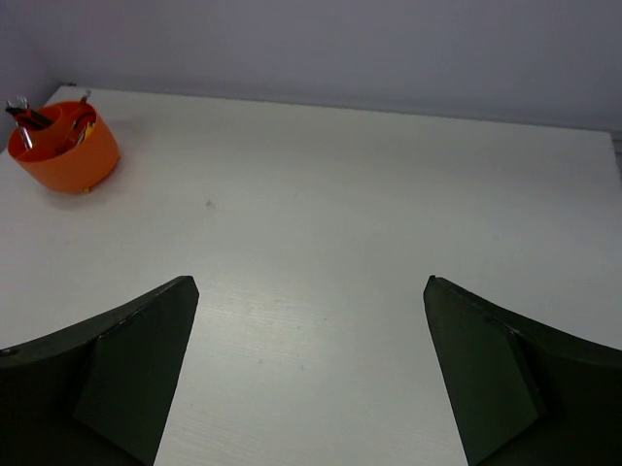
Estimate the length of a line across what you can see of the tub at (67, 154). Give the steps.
True size: about 14.1 cm
Edges: (33, 176), (101, 118)
Size in pixels = sqrt((101 - 33)^2 + (176 - 118)^2) = 89 px
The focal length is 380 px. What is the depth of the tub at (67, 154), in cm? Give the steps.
Distance from the camera = focal length * true size / size in pixels = 380 * 14.1 / 89 = 60.2 cm
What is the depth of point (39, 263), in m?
0.59
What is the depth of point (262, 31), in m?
0.65
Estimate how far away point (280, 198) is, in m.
0.61
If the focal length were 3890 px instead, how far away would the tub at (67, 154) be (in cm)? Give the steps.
Distance from the camera = focal length * true size / size in pixels = 3890 * 14.1 / 89 = 616.3 cm
